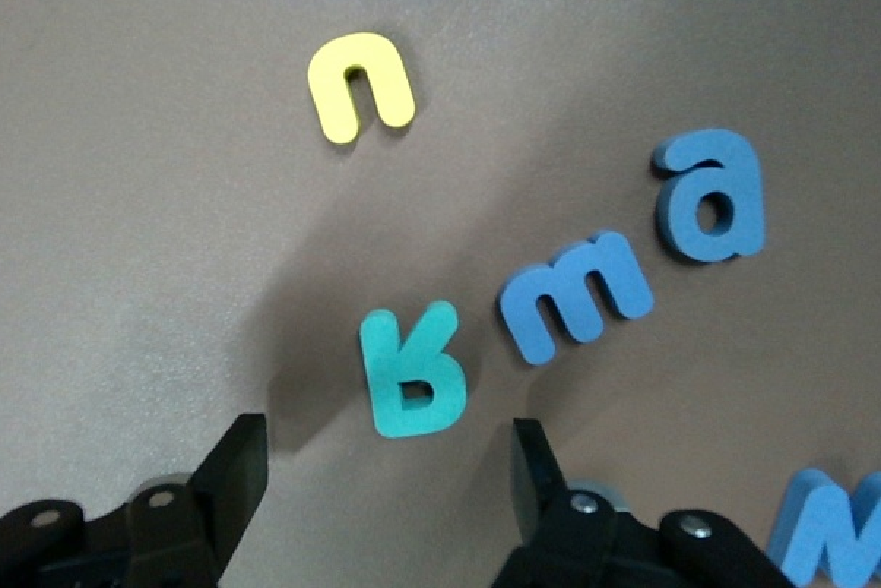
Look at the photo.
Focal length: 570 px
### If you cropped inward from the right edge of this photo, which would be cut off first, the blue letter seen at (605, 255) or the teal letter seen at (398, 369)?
the blue letter

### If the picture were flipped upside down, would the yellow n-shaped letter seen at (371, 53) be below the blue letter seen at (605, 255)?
yes

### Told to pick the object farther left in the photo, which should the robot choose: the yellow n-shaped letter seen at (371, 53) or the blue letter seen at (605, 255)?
the yellow n-shaped letter

